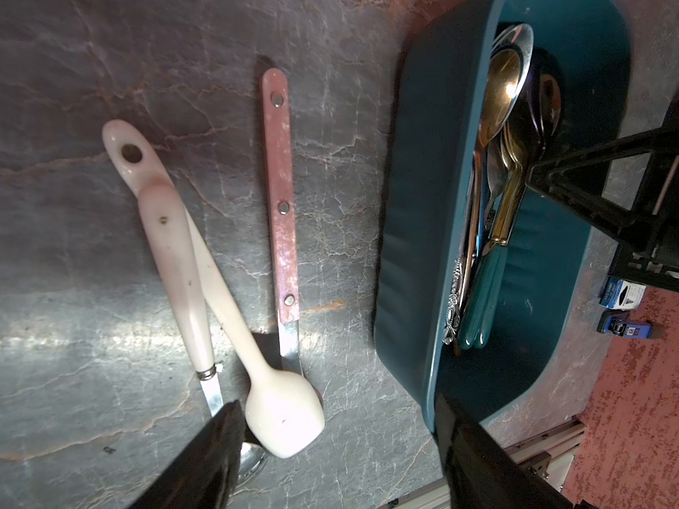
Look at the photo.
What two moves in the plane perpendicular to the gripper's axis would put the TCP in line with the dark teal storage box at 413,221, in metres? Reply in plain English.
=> In gripper coordinates, pointing the fingers straight at the dark teal storage box at 413,221 calls for a shift of 0.039 metres to the right and 0.033 metres up.
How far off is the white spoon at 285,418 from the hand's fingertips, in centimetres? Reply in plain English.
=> The distance separating the white spoon at 285,418 from the fingertips is 7.1 centimetres.
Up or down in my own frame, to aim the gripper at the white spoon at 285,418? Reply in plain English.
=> In the tool frame, the vertical direction toward the white spoon at 285,418 is down.
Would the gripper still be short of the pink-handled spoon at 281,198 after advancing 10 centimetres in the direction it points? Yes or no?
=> No.
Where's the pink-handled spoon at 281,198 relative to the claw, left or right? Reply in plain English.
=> The lateral correction needed for the pink-handled spoon at 281,198 is to the left.
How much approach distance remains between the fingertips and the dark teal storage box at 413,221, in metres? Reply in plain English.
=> Measured along the approach axis, the fingertips are short of the dark teal storage box at 413,221 by 0.082 metres.
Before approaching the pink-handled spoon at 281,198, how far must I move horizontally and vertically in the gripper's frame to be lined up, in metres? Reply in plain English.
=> In the end effector's frame, pointing the fingers straight at the pink-handled spoon at 281,198 calls for a shift of 0.029 metres to the left and 0.047 metres up.
